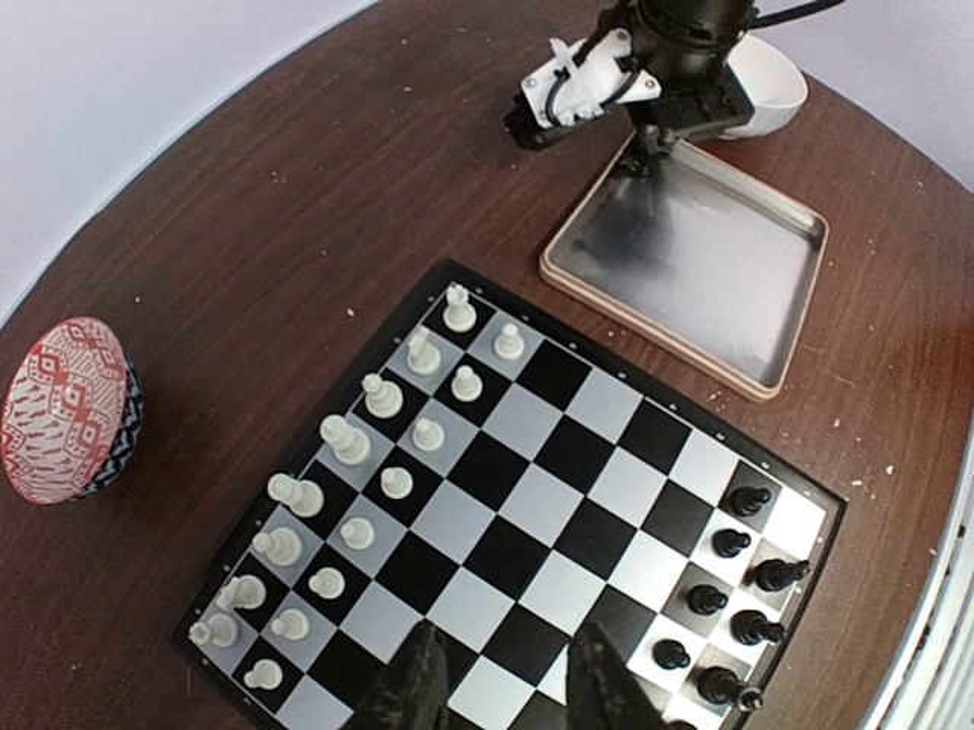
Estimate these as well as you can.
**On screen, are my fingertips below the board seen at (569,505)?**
Yes

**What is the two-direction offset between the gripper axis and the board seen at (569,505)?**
3.2cm right / 7.3cm down

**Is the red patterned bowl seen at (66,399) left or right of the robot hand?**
Left

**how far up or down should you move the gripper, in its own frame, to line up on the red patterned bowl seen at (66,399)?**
3.4cm down

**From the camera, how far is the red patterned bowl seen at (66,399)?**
26.4cm

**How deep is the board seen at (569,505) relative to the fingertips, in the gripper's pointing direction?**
13.9cm

